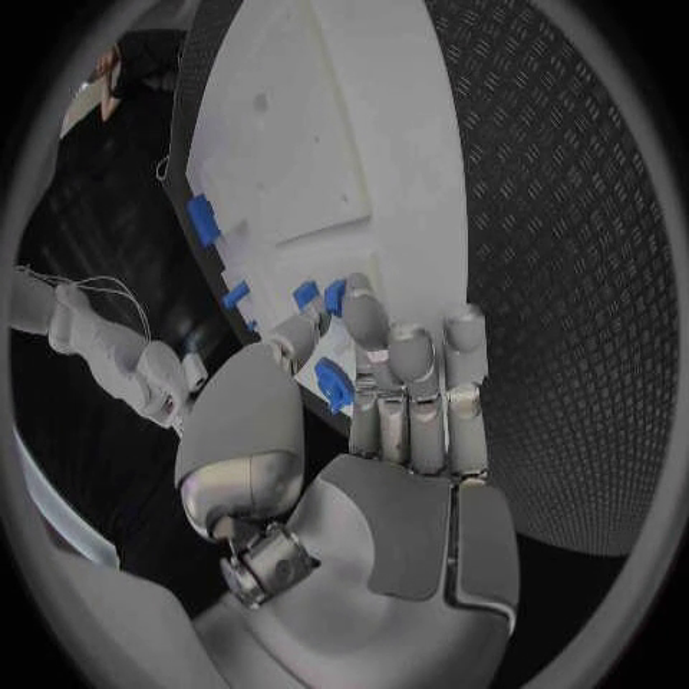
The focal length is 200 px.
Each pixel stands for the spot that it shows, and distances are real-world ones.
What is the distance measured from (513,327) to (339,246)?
113mm

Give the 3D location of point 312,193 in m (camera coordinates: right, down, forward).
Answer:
(-0.022, -0.074, 0.104)

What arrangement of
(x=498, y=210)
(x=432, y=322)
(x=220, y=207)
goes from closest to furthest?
(x=498, y=210), (x=432, y=322), (x=220, y=207)

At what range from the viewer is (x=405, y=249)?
0.100m

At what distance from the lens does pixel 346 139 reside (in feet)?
0.250

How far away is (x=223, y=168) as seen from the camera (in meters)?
0.136

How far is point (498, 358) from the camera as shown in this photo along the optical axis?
99 mm

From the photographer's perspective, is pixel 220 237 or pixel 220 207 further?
pixel 220 237

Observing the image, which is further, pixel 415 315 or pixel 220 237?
pixel 220 237

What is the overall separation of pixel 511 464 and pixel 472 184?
0.618 feet

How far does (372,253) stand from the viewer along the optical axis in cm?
11.2

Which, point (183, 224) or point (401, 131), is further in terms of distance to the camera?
point (183, 224)

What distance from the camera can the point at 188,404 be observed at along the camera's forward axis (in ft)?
0.877

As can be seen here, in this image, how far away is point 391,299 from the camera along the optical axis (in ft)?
0.406

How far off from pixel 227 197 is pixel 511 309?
0.251 meters

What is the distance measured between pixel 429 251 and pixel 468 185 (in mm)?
34

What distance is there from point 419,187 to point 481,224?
0.032 meters

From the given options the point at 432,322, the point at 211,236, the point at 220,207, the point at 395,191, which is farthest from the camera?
the point at 211,236

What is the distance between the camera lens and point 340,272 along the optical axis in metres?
0.132

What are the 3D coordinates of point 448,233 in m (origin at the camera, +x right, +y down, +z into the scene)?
(0.049, -0.044, 0.082)

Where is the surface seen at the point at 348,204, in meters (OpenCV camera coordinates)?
(0.000, -0.061, 0.095)

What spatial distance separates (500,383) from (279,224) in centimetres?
18.6

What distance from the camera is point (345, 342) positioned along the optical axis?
0.176 meters
